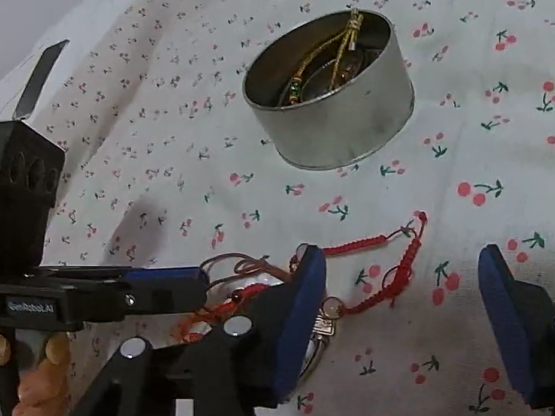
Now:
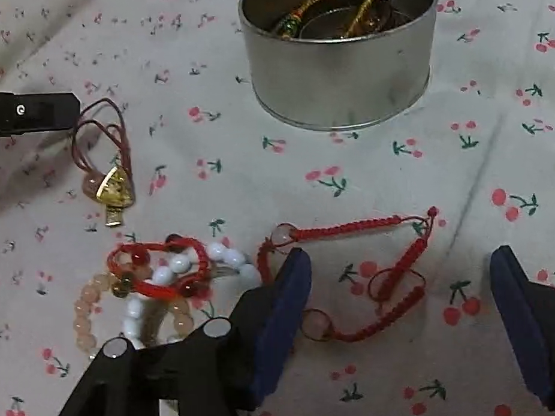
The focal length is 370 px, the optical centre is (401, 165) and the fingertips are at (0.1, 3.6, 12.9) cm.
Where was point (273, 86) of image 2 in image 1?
[286, 144]
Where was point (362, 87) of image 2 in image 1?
[351, 128]
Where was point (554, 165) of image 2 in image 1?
[512, 153]
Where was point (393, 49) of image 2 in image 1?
[362, 92]
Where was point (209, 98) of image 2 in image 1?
[243, 163]
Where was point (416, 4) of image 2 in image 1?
[383, 43]
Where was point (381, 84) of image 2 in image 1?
[365, 121]
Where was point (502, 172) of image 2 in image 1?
[467, 170]
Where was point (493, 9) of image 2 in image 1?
[457, 22]
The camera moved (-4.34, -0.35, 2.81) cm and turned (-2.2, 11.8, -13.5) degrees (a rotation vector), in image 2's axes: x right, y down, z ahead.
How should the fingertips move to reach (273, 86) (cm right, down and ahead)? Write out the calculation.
In image 1: (286, 144)
Lens distortion: small
Without the rotation = (286, 144) rotated by (2.2, -11.8, 13.5) degrees = (206, 89)
Shift in x = 206 − 273 = -67 px
Pixels from centre = 206 − 401 = -195 px
Depth = (focal length × move right − pixels from centre × move ahead) / shift = (370 × (-4.34) − (-195) × 2.81) / (-67) = (-1605.8 − (-547.95)) / (-67) = -1057.85 / (-67) = 15.8 cm
Right of the camera ≈ -5.8 cm
Down from the camera ≈ -3.6 cm
Offset = (right, down, depth) − fingertips = (-5.8, -3.6, 15.8) − (0.1, 3.6, 12.9) = (-5.9, -7.2, 2.9) cm
Between the fingers? no
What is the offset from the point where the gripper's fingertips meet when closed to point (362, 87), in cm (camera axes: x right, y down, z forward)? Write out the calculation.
In image 1: (351, 128)
Lens distortion: small
Without the rotation = (351, 128) rotated by (2.2, -11.8, 13.5) degrees = (283, 91)
Shift in x = 283 − 362 = -79 px
Pixels from centre = 283 − 401 = -118 px
Depth = (focal length × move right − pixels from centre × move ahead) / shift = (370 × (-4.34) − (-118) × 2.81) / (-79) = (-1605.8 − (-331.58)) / (-79) = -1274.22 / (-79) = 16.1 cm
Right of the camera = (x − centre x) × depth / focal length = (362 − 401) × 16.1 / 370 = -1.7 cm
Down from the camera = (y − centre y) × depth / focal length = (87 − 165) × 16.1 / 370 = -3.4 cm
Offset = (right, down, depth) − fingertips = (-1.7, -3.4, 16.1) − (0.1, 3.6, 12.9) = (-1.8, -7.0, 3.2) cm
Between the fingers? no
